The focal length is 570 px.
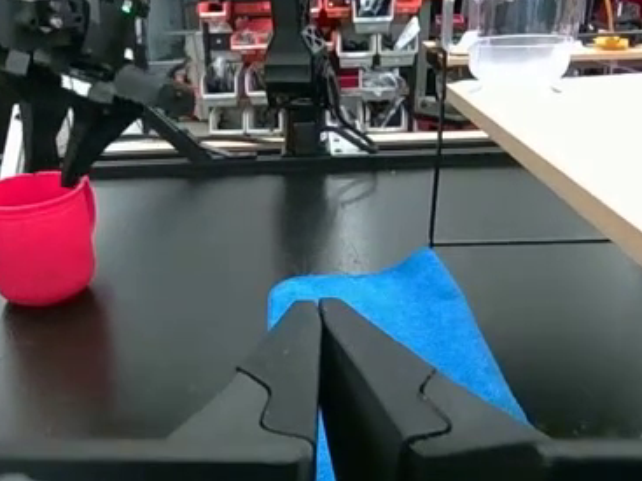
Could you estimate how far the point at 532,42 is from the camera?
391 millimetres

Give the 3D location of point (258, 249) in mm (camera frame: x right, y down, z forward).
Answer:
(-61, 8, 534)

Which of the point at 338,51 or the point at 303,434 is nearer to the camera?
the point at 303,434

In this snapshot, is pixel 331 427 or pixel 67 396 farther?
pixel 67 396

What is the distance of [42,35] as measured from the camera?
34.0 centimetres

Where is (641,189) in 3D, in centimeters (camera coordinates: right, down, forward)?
(12.7, -2.0, 23.9)

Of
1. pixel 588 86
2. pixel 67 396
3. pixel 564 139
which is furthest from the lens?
pixel 588 86

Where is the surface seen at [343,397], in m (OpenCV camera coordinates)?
(0.003, 0.023, 0.083)

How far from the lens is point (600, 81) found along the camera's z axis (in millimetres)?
452

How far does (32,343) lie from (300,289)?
0.205 m

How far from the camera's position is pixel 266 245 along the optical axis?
1.765 ft

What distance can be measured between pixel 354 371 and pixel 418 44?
244.8 cm

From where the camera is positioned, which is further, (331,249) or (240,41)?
(240,41)

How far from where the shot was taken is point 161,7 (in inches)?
134.62

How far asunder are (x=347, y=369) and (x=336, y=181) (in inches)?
24.73

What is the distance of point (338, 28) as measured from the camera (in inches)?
88.25

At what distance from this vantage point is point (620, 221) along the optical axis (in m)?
0.217

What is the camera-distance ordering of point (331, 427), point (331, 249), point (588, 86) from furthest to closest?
point (331, 249)
point (588, 86)
point (331, 427)

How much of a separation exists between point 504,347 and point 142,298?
274mm

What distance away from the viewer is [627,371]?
36.9 centimetres

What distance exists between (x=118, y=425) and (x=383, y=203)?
0.391 metres

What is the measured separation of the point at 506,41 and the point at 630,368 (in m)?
0.226

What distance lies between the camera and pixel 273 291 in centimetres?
45.6
